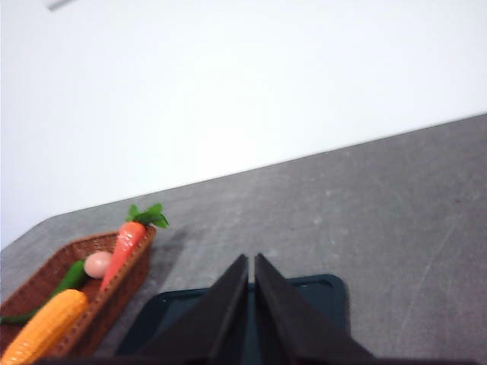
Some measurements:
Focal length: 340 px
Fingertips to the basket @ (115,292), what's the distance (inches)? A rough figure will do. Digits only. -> 15
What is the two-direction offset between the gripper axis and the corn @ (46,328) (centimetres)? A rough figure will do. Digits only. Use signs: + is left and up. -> [25, -25]
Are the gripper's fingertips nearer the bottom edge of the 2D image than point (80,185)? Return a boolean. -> True
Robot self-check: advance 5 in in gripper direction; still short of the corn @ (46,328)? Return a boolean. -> True
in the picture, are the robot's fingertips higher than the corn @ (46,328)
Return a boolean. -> True
